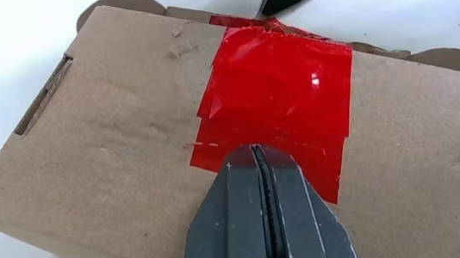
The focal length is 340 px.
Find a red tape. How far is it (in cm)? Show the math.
Pixel: (279, 96)
Edges: (203, 95), (348, 126)
Apparent size = sqrt((348 - 203)**2 + (126 - 95)**2) = 148 px
True size ~ 4.9 cm
Distance from the camera = focal length * true size / apparent size = 340 * 4.9 / 148 = 11.3 cm
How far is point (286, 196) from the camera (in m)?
0.070
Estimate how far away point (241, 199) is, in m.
0.070
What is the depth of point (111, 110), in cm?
11.3
